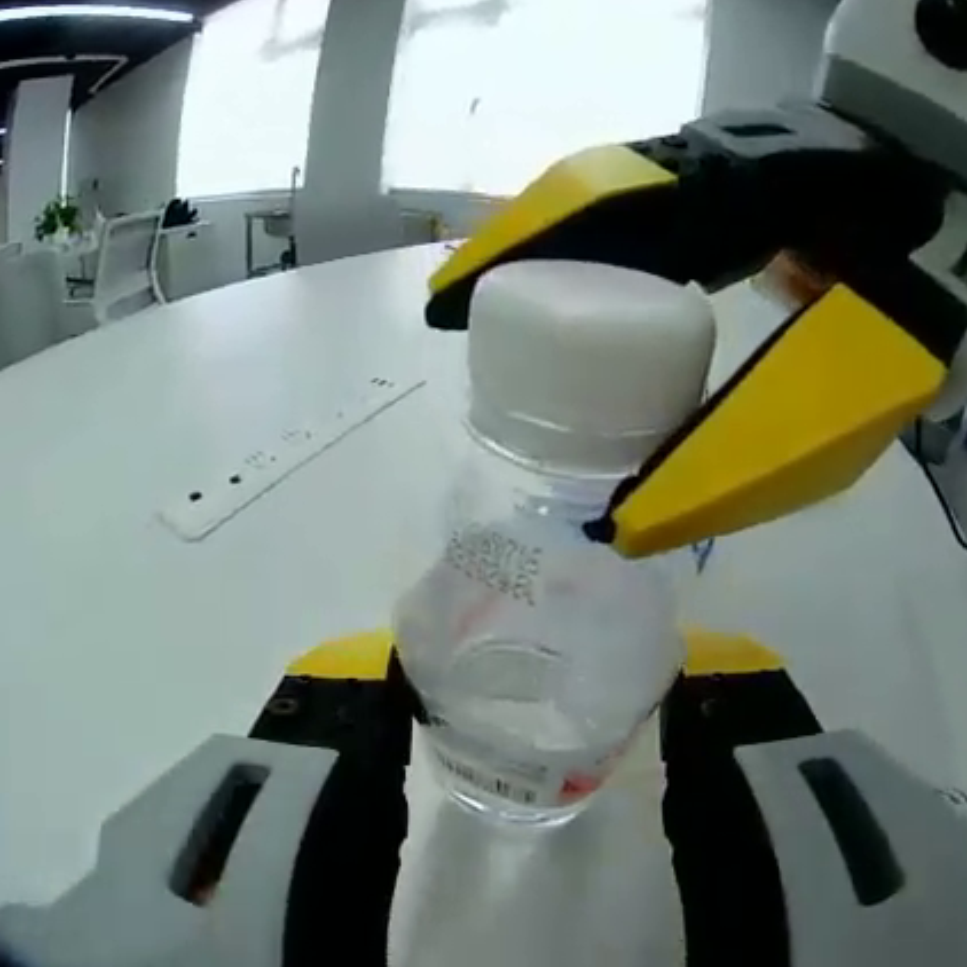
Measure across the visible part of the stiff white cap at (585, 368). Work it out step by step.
Physical size ≈ 2.9 cm
Edge pixels: (469, 345), (703, 392)
Apparent size = √((703 − 469)² + (392 − 345)²) = 239 px
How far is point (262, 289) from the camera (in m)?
0.775
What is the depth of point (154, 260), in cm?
173.4
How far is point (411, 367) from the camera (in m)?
0.510
